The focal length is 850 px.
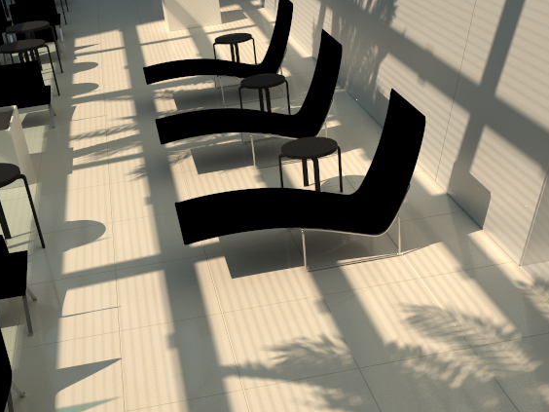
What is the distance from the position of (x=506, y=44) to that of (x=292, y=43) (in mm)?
7784

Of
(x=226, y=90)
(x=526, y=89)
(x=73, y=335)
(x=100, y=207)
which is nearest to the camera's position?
(x=73, y=335)

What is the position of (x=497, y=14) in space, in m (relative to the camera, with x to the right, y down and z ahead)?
(1.91, -1.59, 7.83)

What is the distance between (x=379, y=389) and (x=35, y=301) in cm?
326

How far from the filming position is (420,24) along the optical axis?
31.5 feet

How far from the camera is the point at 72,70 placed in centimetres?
1496

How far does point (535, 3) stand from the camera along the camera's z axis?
7.18m

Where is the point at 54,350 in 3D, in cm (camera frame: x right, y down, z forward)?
(-169, 109, 647)

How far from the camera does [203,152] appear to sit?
1043 cm

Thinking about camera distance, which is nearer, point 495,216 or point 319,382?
point 319,382

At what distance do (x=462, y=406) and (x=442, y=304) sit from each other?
1349 millimetres

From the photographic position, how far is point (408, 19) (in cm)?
999

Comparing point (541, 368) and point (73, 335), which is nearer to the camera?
point (541, 368)

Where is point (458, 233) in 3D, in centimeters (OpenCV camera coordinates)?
(164, 24, 769)

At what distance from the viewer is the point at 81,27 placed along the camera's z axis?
18.3m

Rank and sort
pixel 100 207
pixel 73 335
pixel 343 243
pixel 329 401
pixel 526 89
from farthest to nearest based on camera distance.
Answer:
pixel 100 207
pixel 343 243
pixel 526 89
pixel 73 335
pixel 329 401

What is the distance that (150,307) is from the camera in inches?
275

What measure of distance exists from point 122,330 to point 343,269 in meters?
1.93

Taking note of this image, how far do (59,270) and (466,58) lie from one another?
422cm

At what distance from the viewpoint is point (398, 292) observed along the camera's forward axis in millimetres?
6782

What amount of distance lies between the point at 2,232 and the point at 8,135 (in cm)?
142

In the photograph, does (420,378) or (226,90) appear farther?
(226,90)

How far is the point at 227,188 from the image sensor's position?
927cm
